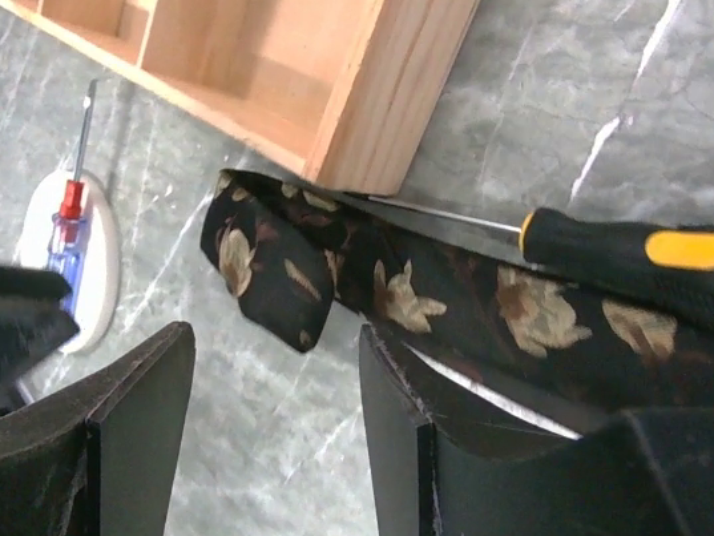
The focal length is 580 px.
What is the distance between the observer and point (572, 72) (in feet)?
0.597

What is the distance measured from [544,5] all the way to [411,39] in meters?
0.043

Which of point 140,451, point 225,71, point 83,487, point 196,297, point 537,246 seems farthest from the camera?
point 196,297

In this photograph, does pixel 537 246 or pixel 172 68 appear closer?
pixel 537 246

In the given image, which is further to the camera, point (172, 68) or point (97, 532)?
point (172, 68)

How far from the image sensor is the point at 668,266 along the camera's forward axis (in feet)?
0.488

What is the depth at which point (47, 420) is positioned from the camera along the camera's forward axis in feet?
0.257

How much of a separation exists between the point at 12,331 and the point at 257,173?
4.56 inches

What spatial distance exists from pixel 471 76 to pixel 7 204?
40.2 cm

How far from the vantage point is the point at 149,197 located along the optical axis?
1.041 ft

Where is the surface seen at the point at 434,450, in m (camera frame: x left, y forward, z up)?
(-0.009, 0.072, -0.022)

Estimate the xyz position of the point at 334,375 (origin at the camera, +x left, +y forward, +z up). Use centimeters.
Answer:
(1.0, 24.1, -4.5)

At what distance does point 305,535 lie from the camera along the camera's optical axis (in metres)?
0.253

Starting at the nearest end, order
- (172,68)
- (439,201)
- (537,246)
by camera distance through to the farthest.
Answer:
(537,246) < (439,201) < (172,68)

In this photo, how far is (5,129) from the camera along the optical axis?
1.434ft

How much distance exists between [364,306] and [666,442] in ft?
0.600

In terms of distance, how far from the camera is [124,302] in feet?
1.101

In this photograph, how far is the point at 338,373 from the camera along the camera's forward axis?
239 mm

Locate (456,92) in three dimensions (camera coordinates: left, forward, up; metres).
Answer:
(-0.034, 0.204, 0.061)

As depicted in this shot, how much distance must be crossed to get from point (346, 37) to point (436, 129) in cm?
5.6

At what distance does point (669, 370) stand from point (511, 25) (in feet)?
0.378

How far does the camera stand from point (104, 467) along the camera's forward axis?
0.079m

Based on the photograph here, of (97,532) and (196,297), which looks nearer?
(97,532)
